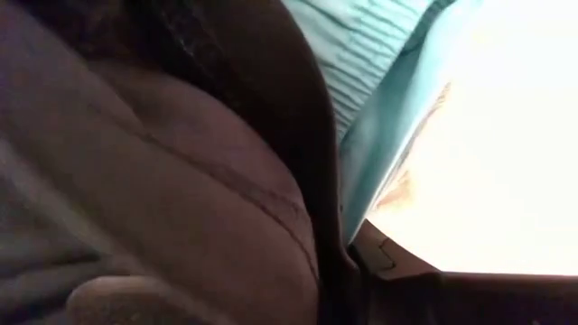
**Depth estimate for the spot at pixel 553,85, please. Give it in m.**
0.143 metres.

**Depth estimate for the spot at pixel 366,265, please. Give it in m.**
0.070 metres.

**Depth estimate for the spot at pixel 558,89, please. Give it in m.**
0.142 metres.

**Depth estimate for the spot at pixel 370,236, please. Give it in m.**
0.075 metres.

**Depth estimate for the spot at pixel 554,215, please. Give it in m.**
0.139 metres.

